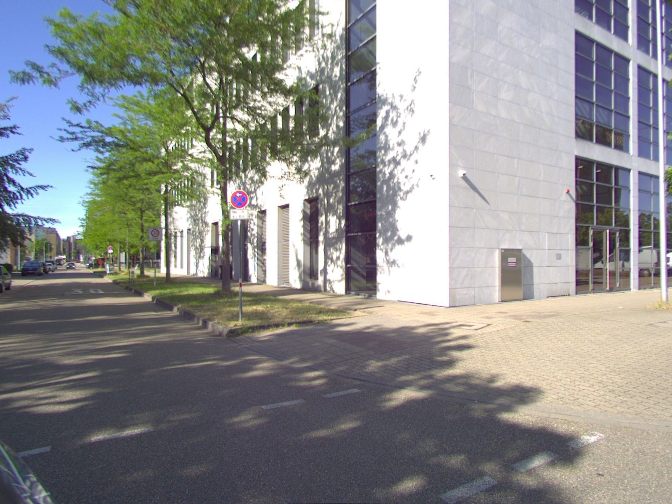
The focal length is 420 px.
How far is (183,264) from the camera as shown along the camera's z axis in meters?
41.5

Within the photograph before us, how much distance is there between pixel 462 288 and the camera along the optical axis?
12.4m

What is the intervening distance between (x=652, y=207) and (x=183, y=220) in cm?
3771

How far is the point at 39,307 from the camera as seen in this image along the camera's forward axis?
49.9 feet

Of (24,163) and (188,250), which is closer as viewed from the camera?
(24,163)

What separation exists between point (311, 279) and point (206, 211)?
17911 millimetres

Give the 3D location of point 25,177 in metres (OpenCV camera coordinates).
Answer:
(-19.90, -4.67, 27.08)

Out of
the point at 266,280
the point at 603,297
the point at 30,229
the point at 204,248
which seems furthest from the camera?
the point at 204,248

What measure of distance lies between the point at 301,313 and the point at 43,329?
610 centimetres

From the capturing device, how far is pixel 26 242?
2592cm

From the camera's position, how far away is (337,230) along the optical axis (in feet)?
56.9

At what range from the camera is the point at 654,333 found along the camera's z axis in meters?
7.46

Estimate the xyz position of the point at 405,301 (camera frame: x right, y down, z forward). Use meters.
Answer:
(2.30, 1.57, 13.75)

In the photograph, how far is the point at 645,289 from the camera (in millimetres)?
18808

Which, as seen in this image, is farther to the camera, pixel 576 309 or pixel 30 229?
pixel 30 229

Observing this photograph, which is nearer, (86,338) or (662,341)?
(662,341)

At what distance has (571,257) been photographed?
51.2 feet

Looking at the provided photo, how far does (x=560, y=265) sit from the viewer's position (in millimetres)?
15191

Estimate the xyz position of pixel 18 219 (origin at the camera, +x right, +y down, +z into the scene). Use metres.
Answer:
(-20.38, -2.00, 27.08)

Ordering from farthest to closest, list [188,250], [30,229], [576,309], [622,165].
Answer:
[188,250] > [30,229] > [622,165] > [576,309]

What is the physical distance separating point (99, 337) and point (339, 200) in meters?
10.6

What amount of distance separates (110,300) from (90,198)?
30.2 m

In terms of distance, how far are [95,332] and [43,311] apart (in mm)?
5737
